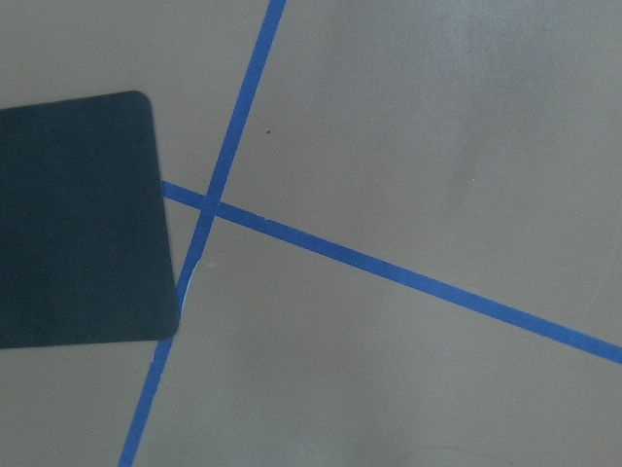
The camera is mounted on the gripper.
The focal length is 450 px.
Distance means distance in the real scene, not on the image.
### What's the as-the-crow-flies distance from the spot at x=104, y=424 to the spot at x=46, y=191?
0.168 m

### What depth would a depth sensor at the camera report for the spot at x=44, y=345?
0.314 m

### distance from camera to the spot at x=434, y=182?
0.275 m

### Need depth of the spot at x=407, y=416 from the camera.
0.292 m

### What's the camera depth reading for the spot at x=385, y=158?
0.277 m

### Q: distance between the spot at x=434, y=182 and the spot at x=184, y=181?
0.160 m

